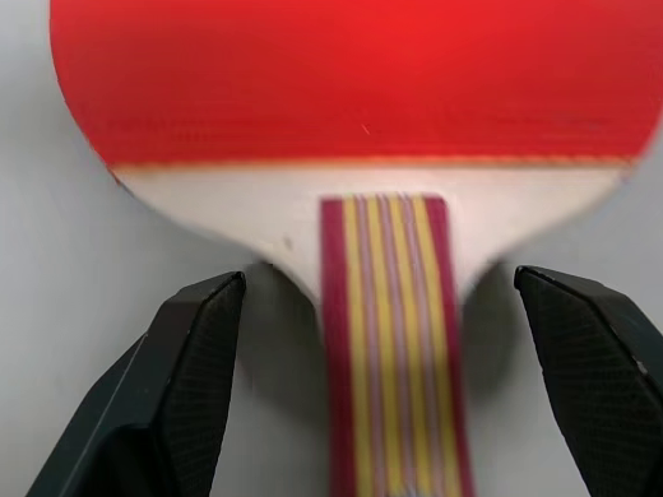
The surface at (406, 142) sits 0.10 meters from the camera.
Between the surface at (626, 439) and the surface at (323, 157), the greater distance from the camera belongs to the surface at (323, 157).
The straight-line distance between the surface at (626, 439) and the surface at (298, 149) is 0.07 meters.
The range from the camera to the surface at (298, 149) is 0.10 meters.
